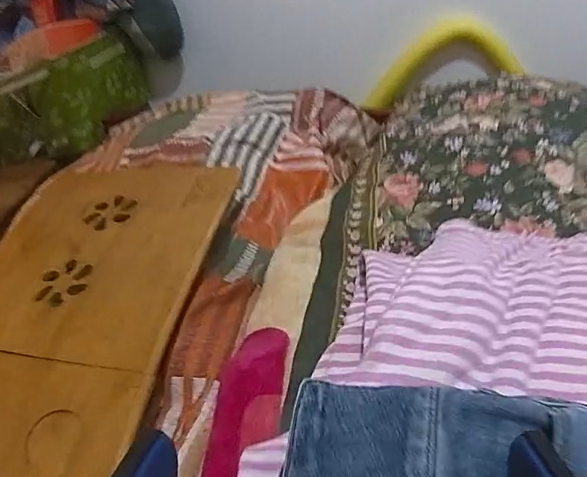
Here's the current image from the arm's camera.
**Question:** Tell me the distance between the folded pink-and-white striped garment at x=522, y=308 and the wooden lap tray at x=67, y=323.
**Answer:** It's about 0.428 metres.

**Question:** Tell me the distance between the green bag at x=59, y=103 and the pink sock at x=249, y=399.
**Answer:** It's about 1.135 metres.

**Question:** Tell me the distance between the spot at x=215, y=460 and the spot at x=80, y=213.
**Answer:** It's about 0.445 metres.

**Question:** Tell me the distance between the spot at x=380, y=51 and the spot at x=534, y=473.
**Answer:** It's about 1.425 metres.

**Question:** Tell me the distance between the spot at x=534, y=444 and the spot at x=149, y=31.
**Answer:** It's about 1.499 metres.

